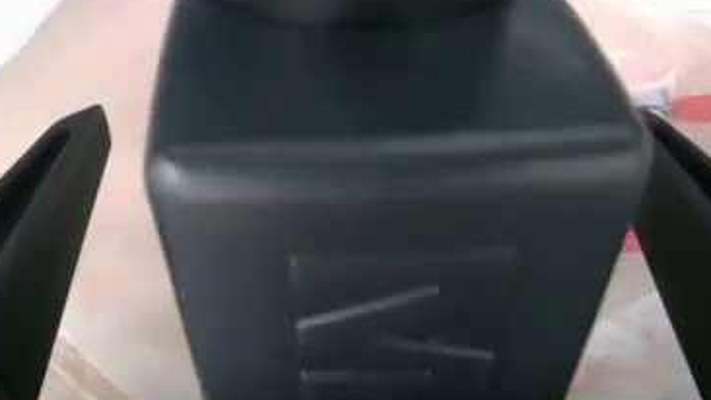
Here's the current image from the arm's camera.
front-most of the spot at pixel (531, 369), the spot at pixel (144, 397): The spot at pixel (531, 369).
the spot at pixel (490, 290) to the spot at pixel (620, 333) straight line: 4.8 in.
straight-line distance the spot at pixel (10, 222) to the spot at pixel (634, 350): 5.6 in.
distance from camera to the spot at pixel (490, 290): 2.3 in.
